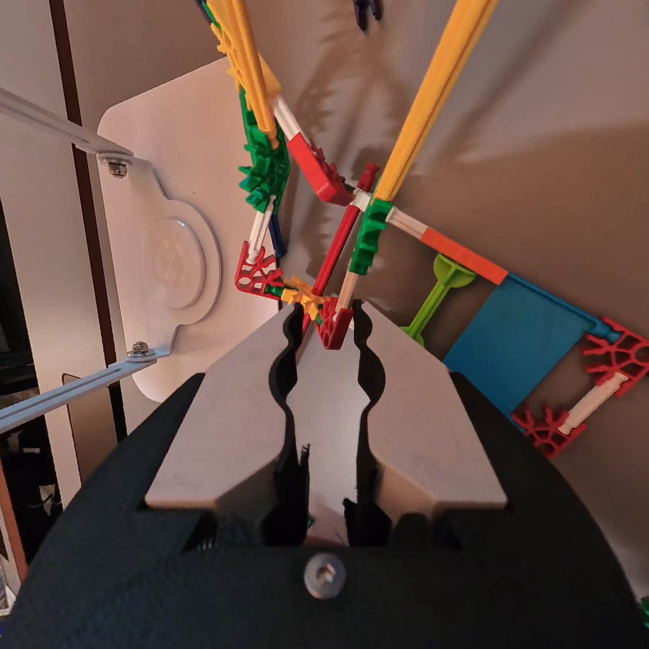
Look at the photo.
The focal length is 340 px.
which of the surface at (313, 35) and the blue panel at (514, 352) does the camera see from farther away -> the surface at (313, 35)
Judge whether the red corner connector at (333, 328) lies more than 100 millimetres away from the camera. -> yes
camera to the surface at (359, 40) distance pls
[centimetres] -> approximately 16.6 centimetres
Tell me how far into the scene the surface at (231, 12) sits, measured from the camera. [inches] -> approximately 4.0 inches
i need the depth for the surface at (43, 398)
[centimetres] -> approximately 18.5 centimetres
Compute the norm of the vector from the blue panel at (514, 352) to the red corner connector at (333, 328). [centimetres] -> approximately 8.1 centimetres
